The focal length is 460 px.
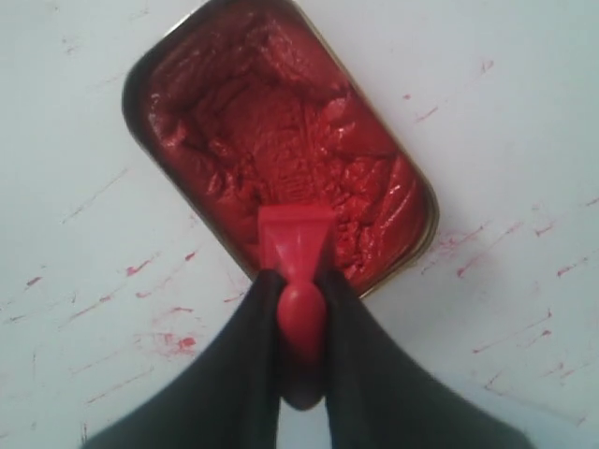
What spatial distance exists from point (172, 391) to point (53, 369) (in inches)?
7.06

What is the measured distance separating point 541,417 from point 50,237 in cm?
23.7

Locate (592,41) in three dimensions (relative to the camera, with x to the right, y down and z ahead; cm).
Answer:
(12.2, -6.8, 19.4)

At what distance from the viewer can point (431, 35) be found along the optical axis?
0.638ft

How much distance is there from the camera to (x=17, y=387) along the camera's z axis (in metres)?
0.218

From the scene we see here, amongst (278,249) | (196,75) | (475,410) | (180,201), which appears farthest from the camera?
(180,201)

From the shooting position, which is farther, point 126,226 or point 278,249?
point 126,226

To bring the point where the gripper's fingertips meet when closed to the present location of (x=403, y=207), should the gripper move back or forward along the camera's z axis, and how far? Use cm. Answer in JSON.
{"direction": "forward", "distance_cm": 6.6}

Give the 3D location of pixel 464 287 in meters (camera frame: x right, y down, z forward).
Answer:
(0.074, 0.037, 0.207)

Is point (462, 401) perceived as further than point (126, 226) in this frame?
No

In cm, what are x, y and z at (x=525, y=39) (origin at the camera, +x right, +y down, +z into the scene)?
(9.4, -6.9, 19.4)

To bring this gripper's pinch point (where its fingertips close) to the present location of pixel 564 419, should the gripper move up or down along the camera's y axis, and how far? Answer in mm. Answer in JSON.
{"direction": "down", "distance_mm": 64}

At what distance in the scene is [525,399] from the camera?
0.212 meters

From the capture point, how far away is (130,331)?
0.696ft

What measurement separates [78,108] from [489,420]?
197 millimetres

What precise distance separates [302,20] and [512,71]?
9.1cm

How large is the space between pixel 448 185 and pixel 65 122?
0.169m

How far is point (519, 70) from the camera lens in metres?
0.195

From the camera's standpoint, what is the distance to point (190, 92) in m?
0.185

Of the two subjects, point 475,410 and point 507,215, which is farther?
point 507,215

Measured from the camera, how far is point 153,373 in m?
0.215

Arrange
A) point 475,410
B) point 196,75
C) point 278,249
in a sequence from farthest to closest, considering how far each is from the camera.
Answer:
point 196,75 > point 278,249 > point 475,410

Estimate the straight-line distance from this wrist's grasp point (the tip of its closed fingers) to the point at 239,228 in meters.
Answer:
0.079

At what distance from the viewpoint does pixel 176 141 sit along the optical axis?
0.186 m

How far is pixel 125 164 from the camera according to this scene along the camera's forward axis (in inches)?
7.99

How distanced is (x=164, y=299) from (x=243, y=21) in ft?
0.409

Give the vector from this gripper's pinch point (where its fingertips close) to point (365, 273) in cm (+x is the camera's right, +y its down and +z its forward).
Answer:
(2.6, -0.5, 7.2)
